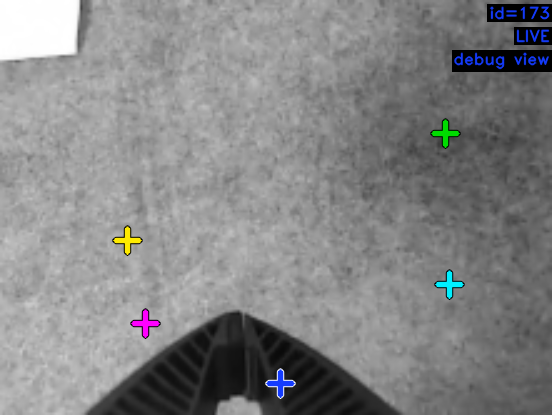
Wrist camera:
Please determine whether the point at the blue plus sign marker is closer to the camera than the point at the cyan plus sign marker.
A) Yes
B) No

A

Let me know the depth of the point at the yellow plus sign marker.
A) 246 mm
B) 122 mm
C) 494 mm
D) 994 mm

A

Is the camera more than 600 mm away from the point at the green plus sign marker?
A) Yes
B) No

B

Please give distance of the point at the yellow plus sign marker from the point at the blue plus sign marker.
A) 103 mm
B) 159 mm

B

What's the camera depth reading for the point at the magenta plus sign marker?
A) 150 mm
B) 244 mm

B

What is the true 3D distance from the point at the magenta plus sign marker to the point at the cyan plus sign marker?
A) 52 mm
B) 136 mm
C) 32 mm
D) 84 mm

B

